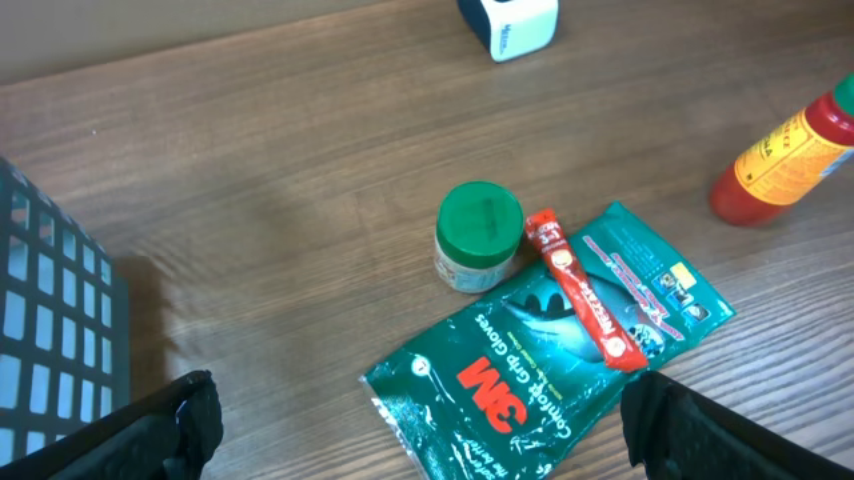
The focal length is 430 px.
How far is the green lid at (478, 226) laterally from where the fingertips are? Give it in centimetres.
right 3.8 centimetres
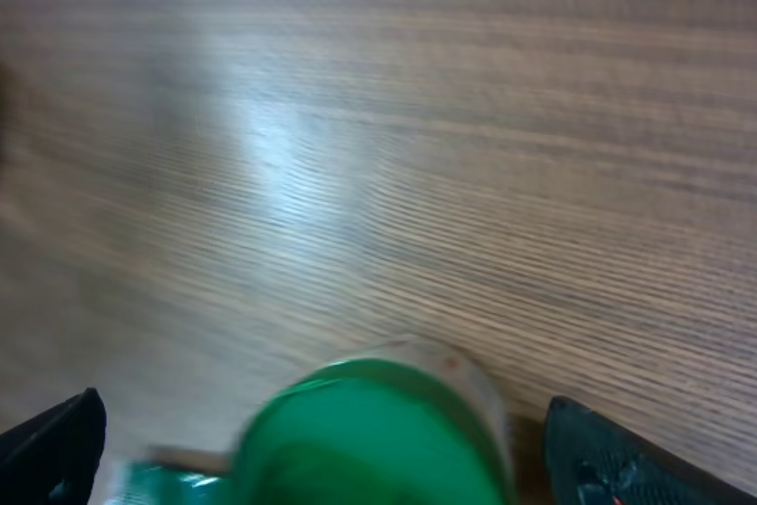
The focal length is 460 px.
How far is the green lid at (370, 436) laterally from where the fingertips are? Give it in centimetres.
right 1.0 centimetres
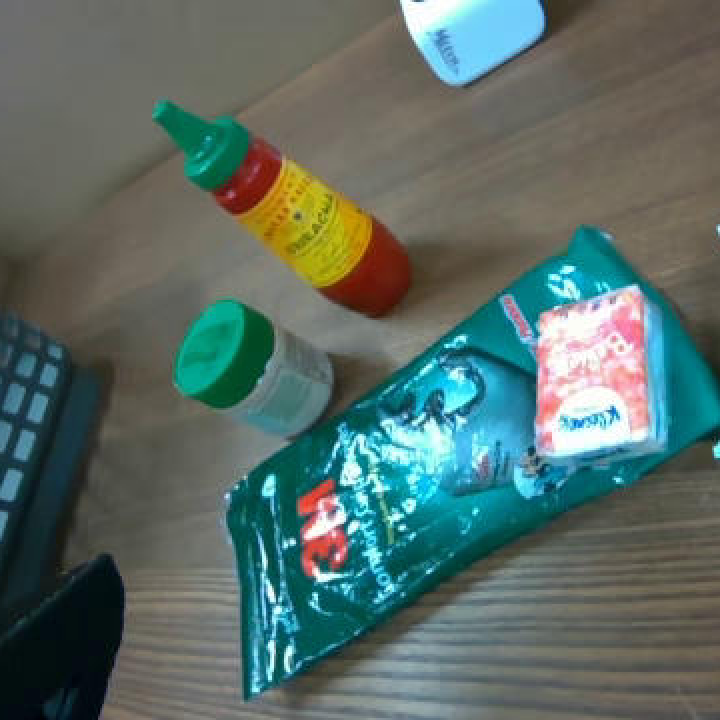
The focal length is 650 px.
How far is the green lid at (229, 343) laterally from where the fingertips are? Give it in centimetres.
left 12.3 centimetres
